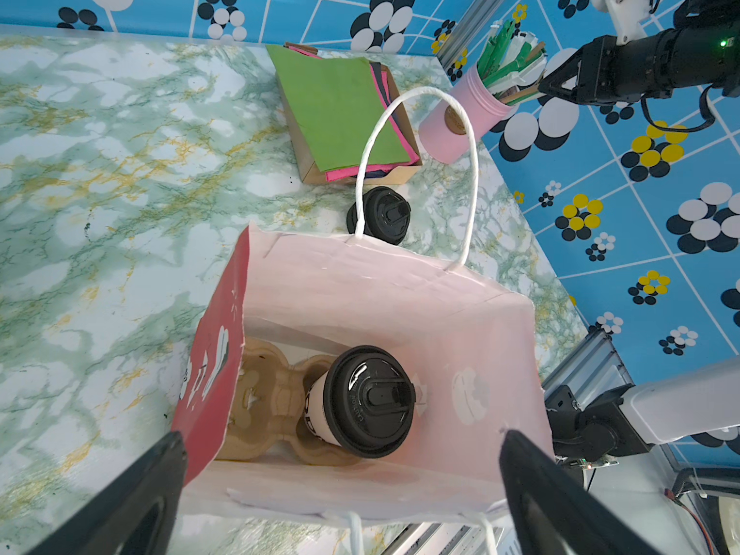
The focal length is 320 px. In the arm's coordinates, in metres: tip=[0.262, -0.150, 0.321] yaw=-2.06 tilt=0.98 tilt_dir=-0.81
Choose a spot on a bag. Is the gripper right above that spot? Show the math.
Bag: at (326, 294)
Going straight down, the gripper lands at: (212, 432)
Error right in the picture ~ 0.057 m
Error up in the picture ~ 0.098 m
Picture right, in the arm's axes = (cos(yaw), sin(yaw)) = (cos(-2.06), sin(-2.06)) = (-0.470, -0.883)
Picture up, in the arm's axes = (-sin(yaw), cos(yaw)) = (0.883, -0.470)
Move = error right * picture right + error up * picture up = 0.057 * (-0.470, -0.883) + 0.098 * (0.883, -0.470) = (0.060, -0.096) m
Target = tip + move = (0.262, -0.150) + (0.060, -0.096) = (0.322, -0.246) m
Length of the move = sqrt(0.060**2 + (-0.096)**2) = 0.113 m
Lined up (within 0.02 m)? 0.113 >= 0.02, so no
